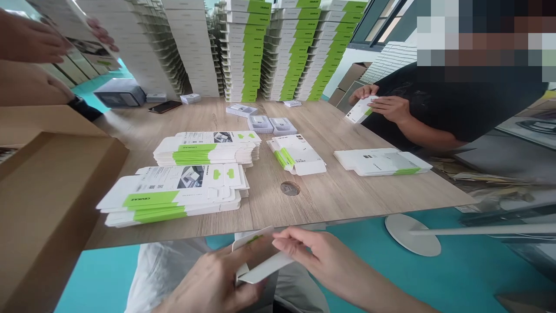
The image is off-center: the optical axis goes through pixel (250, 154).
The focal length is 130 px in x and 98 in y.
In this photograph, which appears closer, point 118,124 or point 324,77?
point 118,124

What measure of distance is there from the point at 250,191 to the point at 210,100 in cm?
72.3

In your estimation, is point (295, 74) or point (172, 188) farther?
point (295, 74)

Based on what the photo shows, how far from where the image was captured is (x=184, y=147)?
0.32 meters

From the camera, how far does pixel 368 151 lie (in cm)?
46.6

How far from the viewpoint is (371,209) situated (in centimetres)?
33.1

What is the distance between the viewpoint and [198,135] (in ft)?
1.25

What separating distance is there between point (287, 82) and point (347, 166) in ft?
2.15

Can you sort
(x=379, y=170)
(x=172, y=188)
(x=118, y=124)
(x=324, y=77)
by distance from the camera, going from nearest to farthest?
(x=172, y=188) → (x=379, y=170) → (x=118, y=124) → (x=324, y=77)

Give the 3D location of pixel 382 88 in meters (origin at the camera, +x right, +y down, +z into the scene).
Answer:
(0.697, -0.464, 0.712)

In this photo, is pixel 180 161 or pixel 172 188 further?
pixel 180 161

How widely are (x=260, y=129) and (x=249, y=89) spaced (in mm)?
384

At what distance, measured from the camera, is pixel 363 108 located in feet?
2.03

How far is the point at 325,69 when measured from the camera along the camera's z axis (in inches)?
27.46

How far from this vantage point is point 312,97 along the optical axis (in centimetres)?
84.3

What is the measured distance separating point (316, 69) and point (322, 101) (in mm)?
241

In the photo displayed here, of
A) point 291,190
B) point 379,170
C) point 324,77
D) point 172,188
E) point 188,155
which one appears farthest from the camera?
point 324,77

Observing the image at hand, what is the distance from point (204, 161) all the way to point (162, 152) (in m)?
0.10

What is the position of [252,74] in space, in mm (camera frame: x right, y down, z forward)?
(11, -516, 658)

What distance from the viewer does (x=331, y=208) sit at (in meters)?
0.33

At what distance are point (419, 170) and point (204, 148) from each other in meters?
0.66

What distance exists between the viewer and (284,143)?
0.41m

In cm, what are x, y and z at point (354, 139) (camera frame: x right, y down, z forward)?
(42.7, -7.9, 55.2)
